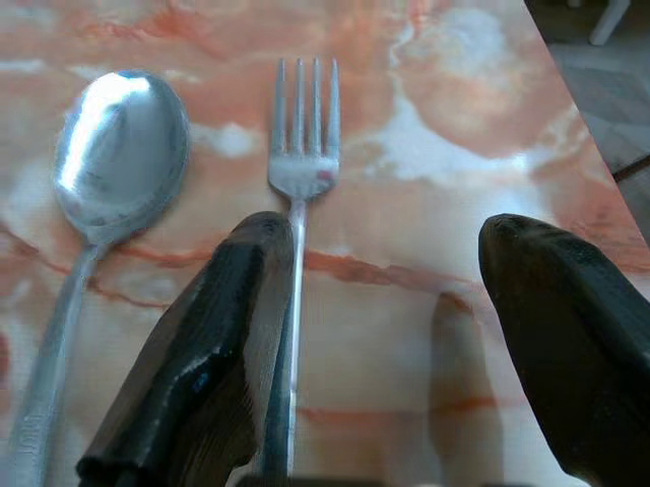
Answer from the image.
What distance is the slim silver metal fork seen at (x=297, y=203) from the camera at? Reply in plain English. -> The distance between the lens and the slim silver metal fork seen at (x=297, y=203) is 129 millimeters.
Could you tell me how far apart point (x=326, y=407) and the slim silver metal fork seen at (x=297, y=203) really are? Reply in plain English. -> The segment joining point (x=326, y=407) and the slim silver metal fork seen at (x=297, y=203) has a length of 60 millimeters.
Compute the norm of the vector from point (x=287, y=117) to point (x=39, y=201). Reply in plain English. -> From point (x=287, y=117) to point (x=39, y=201) it is 88 millimeters.
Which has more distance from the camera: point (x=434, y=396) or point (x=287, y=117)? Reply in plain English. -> Between point (x=287, y=117) and point (x=434, y=396), the greater distance from the camera belongs to point (x=287, y=117).
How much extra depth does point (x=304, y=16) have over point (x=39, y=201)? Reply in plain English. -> Along the optical axis, point (x=304, y=16) is offset behind point (x=39, y=201) by 60 millimeters.
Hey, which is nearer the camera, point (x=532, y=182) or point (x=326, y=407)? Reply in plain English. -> Out of point (x=532, y=182) and point (x=326, y=407), closest to the camera is point (x=326, y=407).
